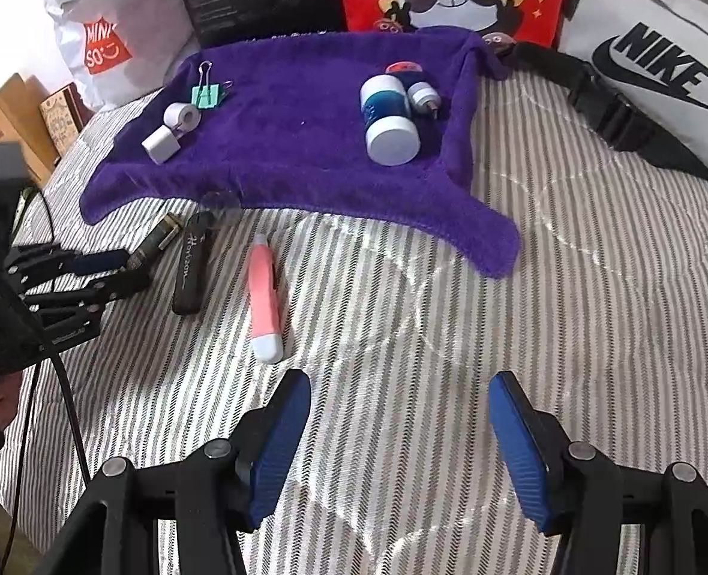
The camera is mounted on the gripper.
depth separation the surface at x=267, y=413 to the surface at x=123, y=56: 245mm
camera range to the surface at x=165, y=318: 238mm
the surface at x=198, y=325 z distance from camera: 230mm
measured depth of the surface at x=478, y=282: 208mm
farther from viewpoint the surface at x=485, y=469 vs the surface at x=195, y=479: the surface at x=485, y=469
